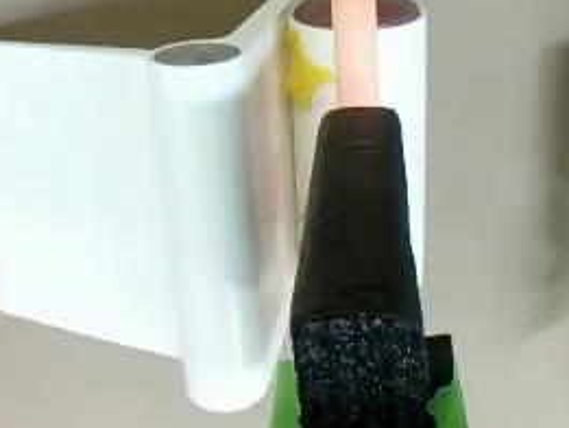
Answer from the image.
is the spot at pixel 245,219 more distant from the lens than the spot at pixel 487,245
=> Nope
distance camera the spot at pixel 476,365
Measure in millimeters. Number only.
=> 413
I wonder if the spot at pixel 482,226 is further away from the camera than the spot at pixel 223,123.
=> Yep
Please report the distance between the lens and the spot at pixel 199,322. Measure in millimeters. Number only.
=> 223
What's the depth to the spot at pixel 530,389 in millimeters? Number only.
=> 445
